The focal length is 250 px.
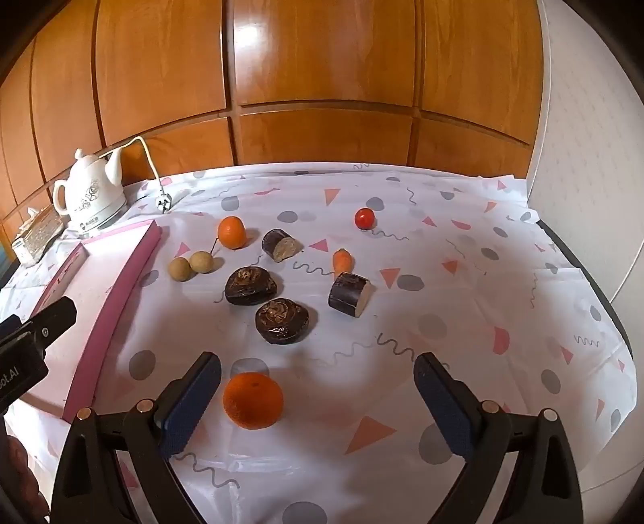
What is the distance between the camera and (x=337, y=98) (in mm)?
398

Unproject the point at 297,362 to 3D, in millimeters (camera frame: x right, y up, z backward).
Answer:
(-15, -64, -188)

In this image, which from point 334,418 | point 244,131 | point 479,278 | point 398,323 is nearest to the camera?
point 334,418

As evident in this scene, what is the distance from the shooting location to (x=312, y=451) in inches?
5.26

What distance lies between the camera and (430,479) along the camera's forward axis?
11.1 cm

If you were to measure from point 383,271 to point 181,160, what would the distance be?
1.688 ft

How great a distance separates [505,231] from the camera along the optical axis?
14.04 inches

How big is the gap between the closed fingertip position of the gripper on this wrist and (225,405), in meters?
0.069

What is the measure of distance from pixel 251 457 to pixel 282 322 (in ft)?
0.348

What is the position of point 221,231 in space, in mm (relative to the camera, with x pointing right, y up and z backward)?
(-117, 62, -287)

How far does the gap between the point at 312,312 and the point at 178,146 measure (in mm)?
509

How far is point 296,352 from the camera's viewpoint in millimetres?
195

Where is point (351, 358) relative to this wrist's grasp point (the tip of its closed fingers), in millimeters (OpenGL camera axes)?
(27, -26, -62)

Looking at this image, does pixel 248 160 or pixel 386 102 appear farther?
pixel 248 160

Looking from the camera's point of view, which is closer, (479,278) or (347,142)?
(479,278)

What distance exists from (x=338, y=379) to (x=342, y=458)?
6.1cm

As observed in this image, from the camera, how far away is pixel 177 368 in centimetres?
17.5

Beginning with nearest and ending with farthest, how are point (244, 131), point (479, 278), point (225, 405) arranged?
point (225, 405), point (479, 278), point (244, 131)

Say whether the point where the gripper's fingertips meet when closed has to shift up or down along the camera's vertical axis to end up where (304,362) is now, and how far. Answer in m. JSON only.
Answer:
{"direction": "down", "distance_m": 0.027}

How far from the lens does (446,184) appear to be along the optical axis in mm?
467

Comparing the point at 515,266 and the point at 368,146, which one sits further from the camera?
the point at 368,146

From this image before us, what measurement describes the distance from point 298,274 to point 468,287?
19.9 cm

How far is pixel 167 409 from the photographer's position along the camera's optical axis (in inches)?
2.45

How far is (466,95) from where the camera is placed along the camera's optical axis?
0.357 meters

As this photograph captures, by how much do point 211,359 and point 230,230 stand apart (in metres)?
0.219

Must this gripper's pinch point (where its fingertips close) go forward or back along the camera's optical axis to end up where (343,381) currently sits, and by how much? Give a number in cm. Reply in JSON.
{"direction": "forward", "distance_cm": 4.6}

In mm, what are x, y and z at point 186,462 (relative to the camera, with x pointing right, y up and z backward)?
(-89, -125, -119)
